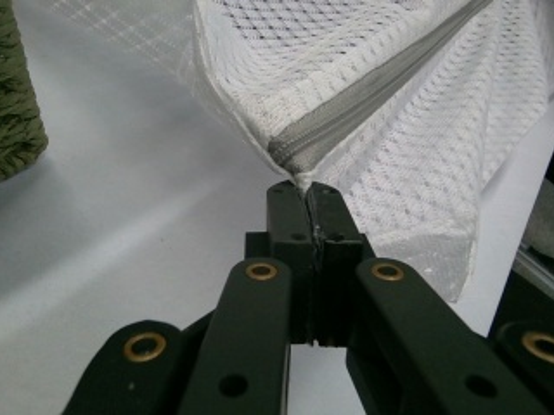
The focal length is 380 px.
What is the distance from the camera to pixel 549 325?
0.061 meters

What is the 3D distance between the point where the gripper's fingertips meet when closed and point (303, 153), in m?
0.027

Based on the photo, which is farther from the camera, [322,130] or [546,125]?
[546,125]

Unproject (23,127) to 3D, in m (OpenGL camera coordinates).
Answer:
(-0.077, 0.024, -0.110)

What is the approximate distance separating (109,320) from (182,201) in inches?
1.93

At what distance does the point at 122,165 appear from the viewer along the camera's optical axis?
139mm

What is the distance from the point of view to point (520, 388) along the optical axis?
1.93 inches

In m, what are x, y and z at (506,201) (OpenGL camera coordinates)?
(0.125, 0.003, -0.209)

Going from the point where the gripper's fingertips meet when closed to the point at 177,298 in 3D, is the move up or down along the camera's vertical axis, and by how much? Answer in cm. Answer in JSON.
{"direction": "down", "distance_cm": 2.7}

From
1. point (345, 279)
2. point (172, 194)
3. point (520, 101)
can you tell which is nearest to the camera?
point (345, 279)

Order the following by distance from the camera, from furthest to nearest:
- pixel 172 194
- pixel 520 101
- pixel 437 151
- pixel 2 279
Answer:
pixel 520 101
pixel 437 151
pixel 172 194
pixel 2 279

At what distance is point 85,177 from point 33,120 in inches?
1.04

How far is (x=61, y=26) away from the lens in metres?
0.166

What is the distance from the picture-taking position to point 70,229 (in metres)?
0.119

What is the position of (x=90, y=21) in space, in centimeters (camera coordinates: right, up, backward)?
(-8.4, 8.4, -16.6)

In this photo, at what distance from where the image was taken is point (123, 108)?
15.4 cm

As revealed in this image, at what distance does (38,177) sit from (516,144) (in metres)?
0.253

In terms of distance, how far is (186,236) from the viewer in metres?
0.132

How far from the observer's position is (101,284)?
0.114 meters

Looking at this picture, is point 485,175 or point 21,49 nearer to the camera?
point 21,49

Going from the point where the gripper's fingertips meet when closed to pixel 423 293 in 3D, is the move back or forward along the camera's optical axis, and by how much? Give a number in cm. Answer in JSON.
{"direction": "back", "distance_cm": 4.5}

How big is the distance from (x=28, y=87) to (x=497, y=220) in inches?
8.33

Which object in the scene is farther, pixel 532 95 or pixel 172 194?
pixel 532 95

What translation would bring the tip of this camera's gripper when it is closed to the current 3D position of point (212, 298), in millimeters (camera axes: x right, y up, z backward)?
(-27, -28, -12)

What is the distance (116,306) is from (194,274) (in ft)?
0.086

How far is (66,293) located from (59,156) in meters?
0.052

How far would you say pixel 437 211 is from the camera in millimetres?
173
